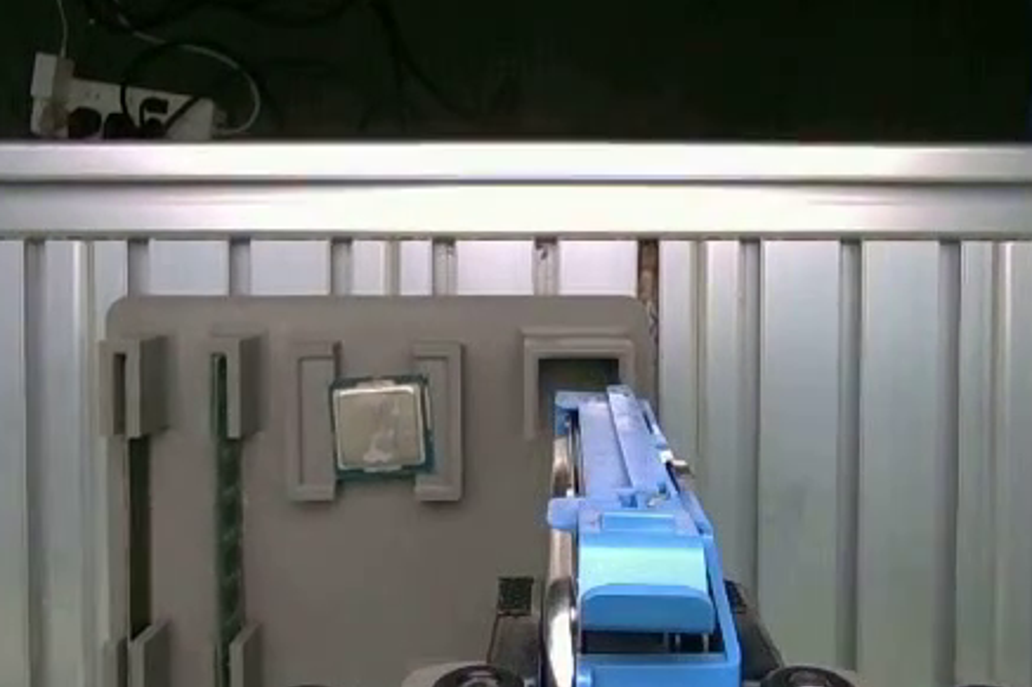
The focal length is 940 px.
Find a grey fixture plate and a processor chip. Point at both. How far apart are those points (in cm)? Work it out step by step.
Grey fixture plate: at (194, 624), depth: about 35.5 cm
Processor chip: at (381, 428), depth: about 34.4 cm
Gap across the image: about 10.7 cm
Depth gap = 35.5 - 34.4 = 1.1 cm
Straight-line distance = sqrt(gap across the image^2 + depth gap^2) = sqrt(10.7^2 + 1.1^2) = 10.8 cm
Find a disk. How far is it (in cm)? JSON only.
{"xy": [634, 589], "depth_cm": 12.2}
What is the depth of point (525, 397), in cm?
34.1
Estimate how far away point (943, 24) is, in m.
1.198
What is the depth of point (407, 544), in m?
0.356
